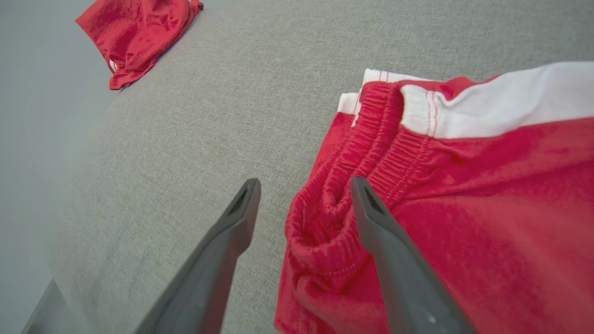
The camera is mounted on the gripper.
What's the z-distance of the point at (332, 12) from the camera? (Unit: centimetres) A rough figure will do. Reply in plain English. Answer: The camera's distance to the point at (332, 12) comes out to 24 cm.
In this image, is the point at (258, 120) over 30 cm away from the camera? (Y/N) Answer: N
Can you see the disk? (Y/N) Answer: N
